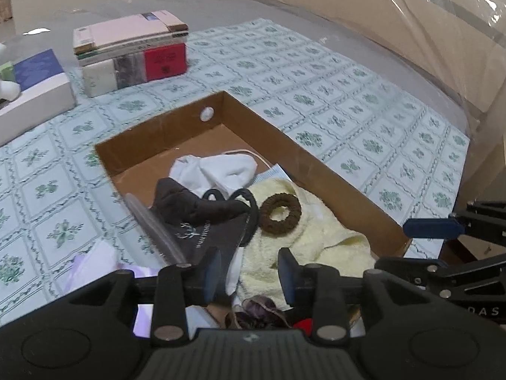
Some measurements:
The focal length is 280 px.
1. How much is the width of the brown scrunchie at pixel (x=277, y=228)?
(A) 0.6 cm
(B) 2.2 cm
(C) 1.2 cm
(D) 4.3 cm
D
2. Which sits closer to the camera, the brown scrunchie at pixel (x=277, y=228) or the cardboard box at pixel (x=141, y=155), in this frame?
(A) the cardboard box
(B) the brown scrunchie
B
